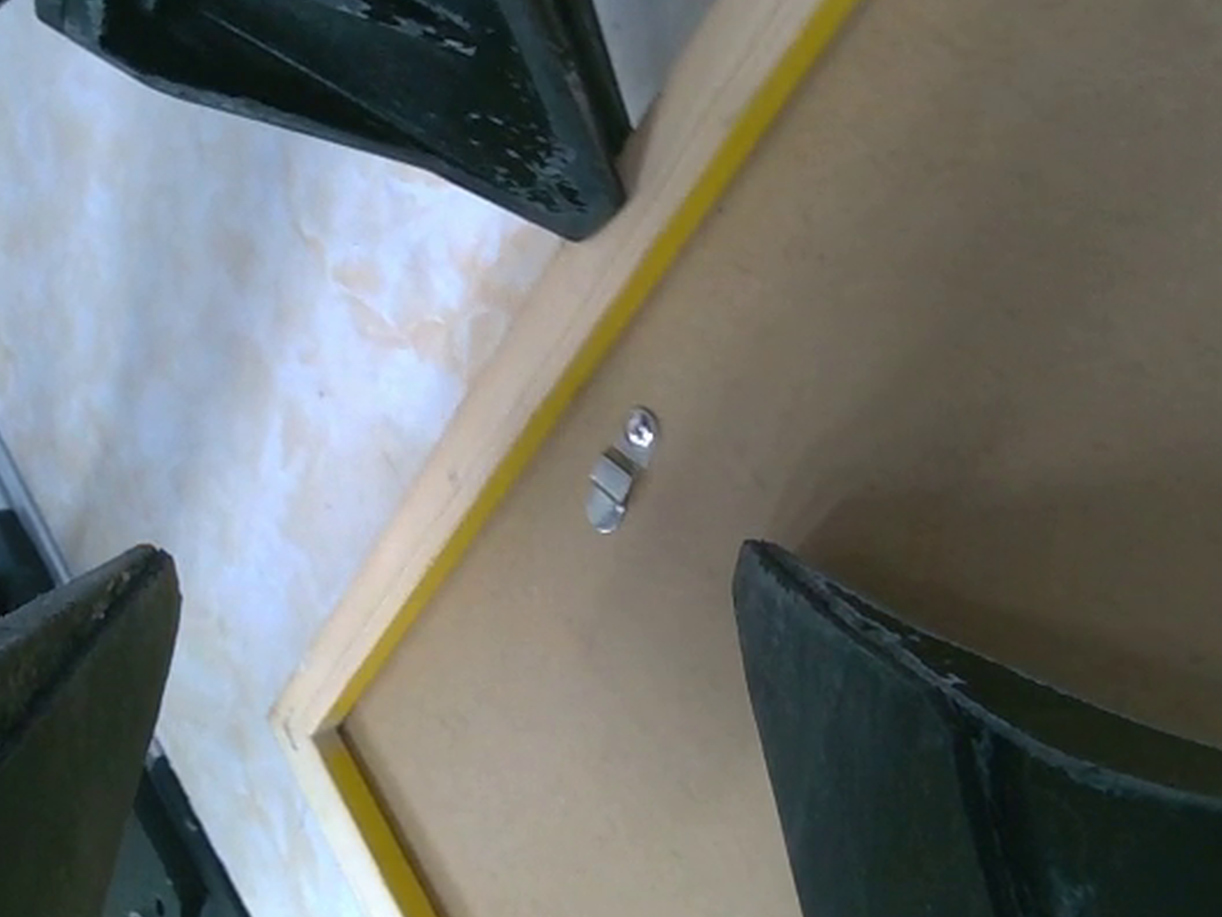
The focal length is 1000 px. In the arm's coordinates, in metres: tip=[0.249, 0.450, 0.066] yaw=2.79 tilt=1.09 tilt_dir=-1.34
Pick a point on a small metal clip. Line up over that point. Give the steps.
Small metal clip: pixel (621, 464)
Going straight down, the gripper lands at: (619, 538)
Error right in the picture ≈ 0.002 m
Error up in the picture ≈ 0.013 m
Picture right, in the arm's axes = (cos(yaw), sin(yaw)) = (cos(2.79), sin(2.79)) = (-0.939, 0.344)
Picture up, in the arm's axes = (-sin(yaw), cos(yaw)) = (-0.344, -0.939)
Move = error right × picture right + error up × picture up = 0.002 × (-0.939, 0.344) + 0.013 × (-0.344, -0.939) = (-0.006, -0.012) m
Goal = tip + move = (0.249, 0.450) + (-0.006, -0.012) = (0.243, 0.438) m
Distance to move = √((-0.006)² + (-0.012)²) = 0.013 m
Lined up already (within 0.02 m)? 0.013 < 0.02, so yes
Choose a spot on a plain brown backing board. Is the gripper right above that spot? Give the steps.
Plain brown backing board: pixel (1035, 355)
Going straight down, the gripper lands at: (619, 538)
Error right in the picture ≈ 0.068 m
Error up in the picture ≈ 0.030 m
Picture right, in the arm's axes = (cos(yaw), sin(yaw)) = (cos(2.79), sin(2.79)) = (-0.939, 0.344)
Picture up, in the arm's axes = (-sin(yaw), cos(yaw)) = (-0.344, -0.939)
Move = error right × picture right + error up × picture up = 0.068 × (-0.939, 0.344) + 0.030 × (-0.344, -0.939) = (-0.074, -0.005) m
Goal = tip + move = (0.249, 0.450) + (-0.074, -0.005) = (0.175, 0.445) m
Distance to move = √((-0.074)² + (-0.005)²) = 0.074 m
Lined up (within 0.02 m)? 0.074 ≥ 0.02, so no
